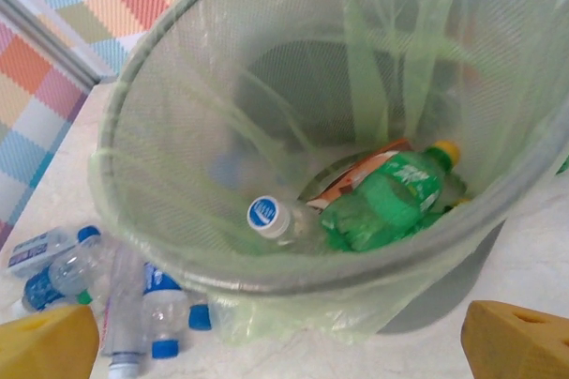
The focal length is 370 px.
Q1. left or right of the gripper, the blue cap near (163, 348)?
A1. left

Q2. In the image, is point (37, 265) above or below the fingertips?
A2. above

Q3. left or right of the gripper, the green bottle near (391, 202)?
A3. right

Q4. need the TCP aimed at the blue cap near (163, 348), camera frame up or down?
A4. down

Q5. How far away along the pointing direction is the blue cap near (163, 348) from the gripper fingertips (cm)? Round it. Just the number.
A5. 23

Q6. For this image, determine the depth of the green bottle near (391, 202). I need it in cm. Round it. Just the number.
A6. 33

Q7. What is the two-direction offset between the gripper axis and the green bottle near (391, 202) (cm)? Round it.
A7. right 10 / down 9

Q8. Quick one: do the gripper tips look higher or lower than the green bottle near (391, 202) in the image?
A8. lower

